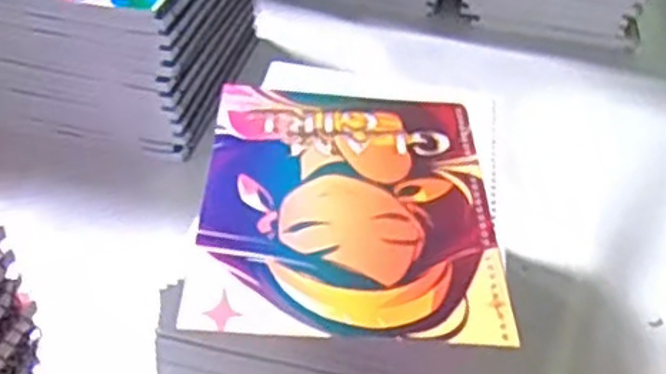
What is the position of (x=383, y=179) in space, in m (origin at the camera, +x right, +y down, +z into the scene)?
(0.027, -0.004, 0.453)

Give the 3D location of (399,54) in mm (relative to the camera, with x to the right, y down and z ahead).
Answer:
(57, -114, 738)

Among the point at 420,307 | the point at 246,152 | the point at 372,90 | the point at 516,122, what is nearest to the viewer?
the point at 420,307

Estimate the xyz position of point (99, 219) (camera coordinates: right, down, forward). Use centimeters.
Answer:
(-15.4, 2.1, 56.6)

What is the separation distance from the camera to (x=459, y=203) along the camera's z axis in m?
0.44

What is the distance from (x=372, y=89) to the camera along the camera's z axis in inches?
20.70

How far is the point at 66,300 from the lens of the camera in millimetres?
502

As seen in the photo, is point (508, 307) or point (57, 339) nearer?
point (508, 307)

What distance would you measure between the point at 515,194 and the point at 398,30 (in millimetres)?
242

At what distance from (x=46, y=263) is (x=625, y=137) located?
446 millimetres

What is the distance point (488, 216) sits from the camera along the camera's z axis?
43.2 cm

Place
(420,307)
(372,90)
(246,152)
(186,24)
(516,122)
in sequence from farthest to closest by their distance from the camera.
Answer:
(516,122)
(186,24)
(372,90)
(246,152)
(420,307)

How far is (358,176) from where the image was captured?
17.78 inches

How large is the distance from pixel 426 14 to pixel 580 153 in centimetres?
23.6

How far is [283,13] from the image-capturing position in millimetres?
788

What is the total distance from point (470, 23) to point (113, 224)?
406mm

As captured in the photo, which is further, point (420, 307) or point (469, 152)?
point (469, 152)

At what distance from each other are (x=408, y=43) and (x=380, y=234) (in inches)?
15.03

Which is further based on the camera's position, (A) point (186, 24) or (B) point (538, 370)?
(A) point (186, 24)

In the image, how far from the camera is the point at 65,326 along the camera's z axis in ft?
1.59

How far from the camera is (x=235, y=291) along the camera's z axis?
0.38m

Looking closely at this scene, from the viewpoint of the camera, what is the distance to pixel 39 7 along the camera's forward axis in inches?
22.30

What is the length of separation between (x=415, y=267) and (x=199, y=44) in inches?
11.22
